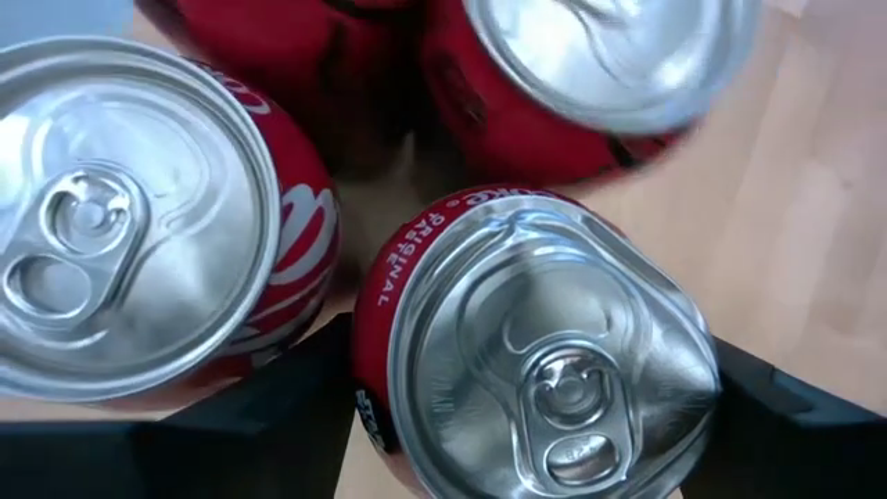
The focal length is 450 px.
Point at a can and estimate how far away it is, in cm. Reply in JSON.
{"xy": [537, 365], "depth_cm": 6.4}
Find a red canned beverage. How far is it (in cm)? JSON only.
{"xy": [574, 82], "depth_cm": 7.4}
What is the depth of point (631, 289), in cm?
6.8
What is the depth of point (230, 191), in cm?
6.7
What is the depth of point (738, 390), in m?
0.066
